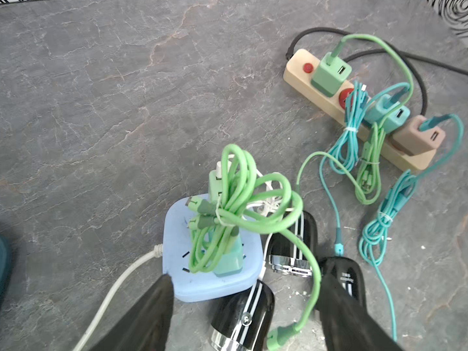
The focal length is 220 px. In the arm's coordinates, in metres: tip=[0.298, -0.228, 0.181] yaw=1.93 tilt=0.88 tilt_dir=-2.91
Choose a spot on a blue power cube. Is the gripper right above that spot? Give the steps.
Blue power cube: at (211, 285)
Spot straight below the gripper: (229, 270)
Offset right in the image ≈ -0.014 m
Offset up in the image ≈ -0.013 m
Image right, in the arm's axes = (cos(yaw), sin(yaw)) = (cos(1.93), sin(1.93)) = (-0.352, 0.936)
Image up, in the arm's axes = (-sin(yaw), cos(yaw)) = (-0.936, -0.352)
Move = offset right × image right + offset up × image up = -0.014 × (-0.352, 0.936) + (-0.013) × (-0.936, -0.352) = (0.017, -0.009) m
New position = tip + move = (0.298, -0.228) + (0.017, -0.009) = (0.315, -0.237) m
Length of the move = √(0.017² + (-0.009)²) = 0.019 m
Lined up (within 0.02 m)? 0.019 < 0.02, so yes
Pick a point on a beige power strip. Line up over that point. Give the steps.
Beige power strip: at (295, 73)
Spot straight below the gripper: (229, 270)
Offset right in the image ≈ 0.099 m
Offset up in the image ≈ 0.259 m
Image right, in the arm's axes = (cos(yaw), sin(yaw)) = (cos(1.93), sin(1.93)) = (-0.352, 0.936)
Image up, in the arm's axes = (-sin(yaw), cos(yaw)) = (-0.936, -0.352)
Move = offset right × image right + offset up × image up = 0.099 × (-0.352, 0.936) + 0.259 × (-0.936, -0.352) = (-0.277, 0.001) m
New position = tip + move = (0.298, -0.228) + (-0.277, 0.001) = (0.021, -0.227) m
Length of the move = √((-0.277)² + 0.001²) = 0.277 m
Lined up to begin with (within 0.02 m)? 0.277 ≥ 0.02, so no
